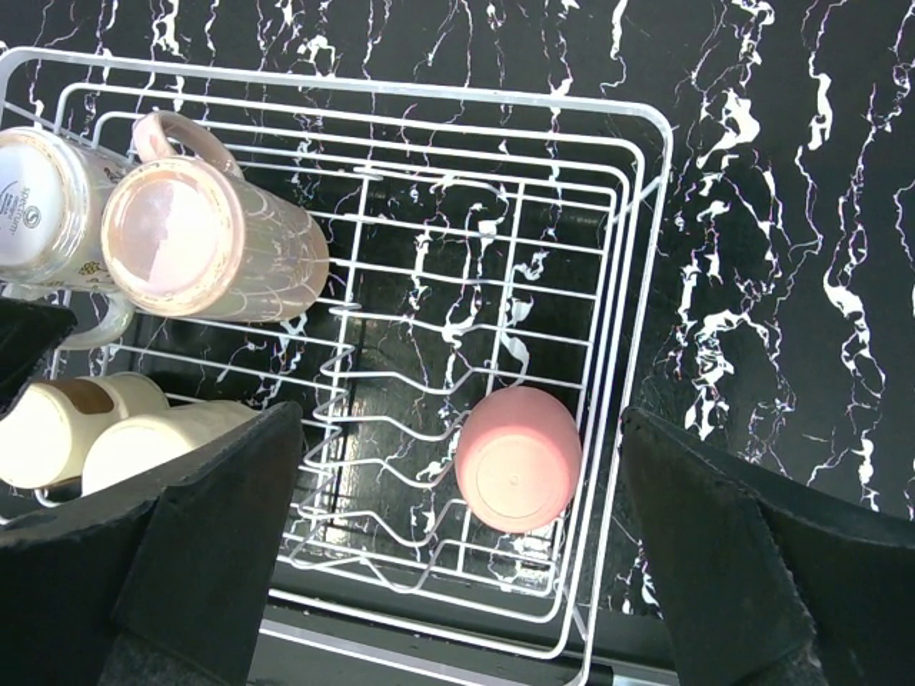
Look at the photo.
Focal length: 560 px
For a person standing opposite the camera and facing it, which side of the handle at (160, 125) is the pink cup on from their point of view, right or left?
Answer: left
A tray lid slides in from the camera's right side. Which is hidden last: the handle or the pink cup?
Answer: the handle
Printing this photo line by line beginning at the top, would the handle start printing later than the pink cup?
Answer: no
If the robot must leave behind whichever item appears nearer the top of the photo, which of the handle or the pink cup does it take?
Answer: the pink cup
